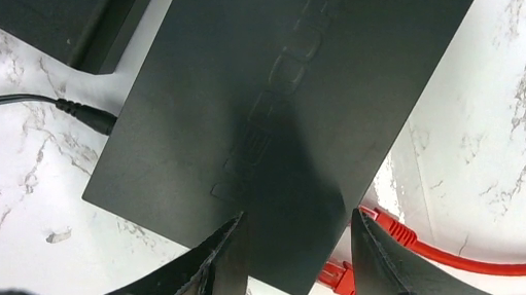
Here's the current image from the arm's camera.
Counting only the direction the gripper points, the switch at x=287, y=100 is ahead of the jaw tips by 0.04m.
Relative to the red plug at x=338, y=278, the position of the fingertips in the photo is higher.
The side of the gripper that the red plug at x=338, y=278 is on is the right.
